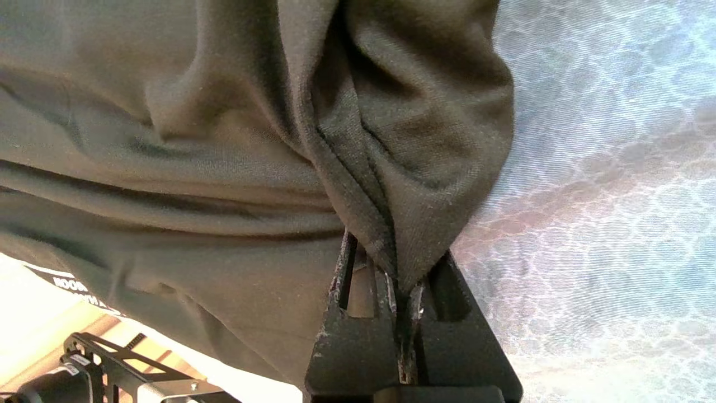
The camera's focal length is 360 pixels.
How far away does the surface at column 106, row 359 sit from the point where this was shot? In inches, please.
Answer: 22.0in.
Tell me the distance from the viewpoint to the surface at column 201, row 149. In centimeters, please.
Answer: 15.6cm.
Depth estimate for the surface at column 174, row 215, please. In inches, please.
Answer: 6.8in.
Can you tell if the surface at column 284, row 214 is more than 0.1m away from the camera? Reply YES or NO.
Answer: YES.
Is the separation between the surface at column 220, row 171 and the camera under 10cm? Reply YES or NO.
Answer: NO.
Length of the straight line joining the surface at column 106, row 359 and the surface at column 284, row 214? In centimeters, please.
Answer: 59.6cm.
